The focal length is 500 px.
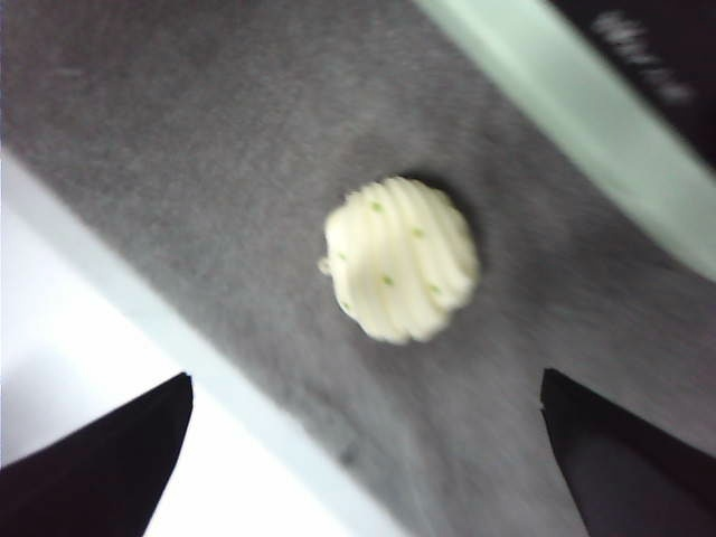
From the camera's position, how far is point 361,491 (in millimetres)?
210

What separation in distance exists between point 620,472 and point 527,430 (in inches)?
4.51

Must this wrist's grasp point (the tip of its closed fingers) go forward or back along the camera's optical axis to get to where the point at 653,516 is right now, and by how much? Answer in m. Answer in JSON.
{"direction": "back", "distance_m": 0.041}

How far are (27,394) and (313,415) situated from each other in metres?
0.123

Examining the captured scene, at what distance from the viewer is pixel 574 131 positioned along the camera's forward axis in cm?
14.0

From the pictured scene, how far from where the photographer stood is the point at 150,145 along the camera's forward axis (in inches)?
7.73

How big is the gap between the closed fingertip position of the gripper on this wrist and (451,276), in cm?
5.9

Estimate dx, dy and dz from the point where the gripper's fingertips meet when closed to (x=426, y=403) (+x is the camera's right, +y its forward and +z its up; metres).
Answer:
(0.023, 0.079, -0.025)

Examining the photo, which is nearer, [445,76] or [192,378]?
[445,76]

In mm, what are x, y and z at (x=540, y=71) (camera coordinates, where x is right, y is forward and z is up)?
(46, 133, 51)

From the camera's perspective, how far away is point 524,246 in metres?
0.190

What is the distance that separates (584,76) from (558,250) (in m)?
0.074

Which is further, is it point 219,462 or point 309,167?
point 219,462

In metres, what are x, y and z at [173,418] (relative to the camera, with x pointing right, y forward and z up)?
(-0.042, 0.112, -0.034)

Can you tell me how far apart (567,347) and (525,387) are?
2.3 centimetres

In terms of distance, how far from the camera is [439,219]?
16.9 cm

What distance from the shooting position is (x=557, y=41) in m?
0.130

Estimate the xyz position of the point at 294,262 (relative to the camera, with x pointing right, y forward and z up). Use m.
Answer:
(-0.028, 0.199, 0.002)

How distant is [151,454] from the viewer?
0.337 ft

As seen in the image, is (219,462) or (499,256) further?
(219,462)

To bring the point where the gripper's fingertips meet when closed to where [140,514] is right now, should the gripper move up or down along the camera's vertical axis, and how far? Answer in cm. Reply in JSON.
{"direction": "down", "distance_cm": 1.9}

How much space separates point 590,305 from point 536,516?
3.46 inches

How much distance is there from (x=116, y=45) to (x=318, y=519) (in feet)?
0.674

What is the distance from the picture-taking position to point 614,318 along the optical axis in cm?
19.0

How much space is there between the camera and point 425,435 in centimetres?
20.4
